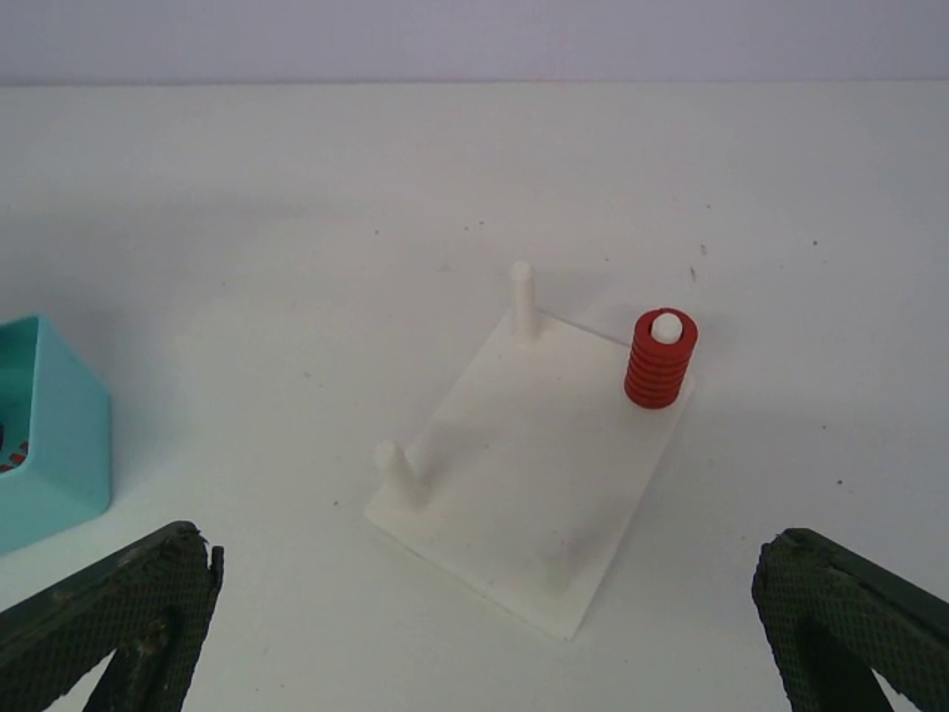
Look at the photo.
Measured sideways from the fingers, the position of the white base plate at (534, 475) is 0.03 metres right.
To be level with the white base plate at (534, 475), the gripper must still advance 0.18 metres.
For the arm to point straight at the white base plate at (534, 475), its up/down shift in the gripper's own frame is 0.12 metres down.
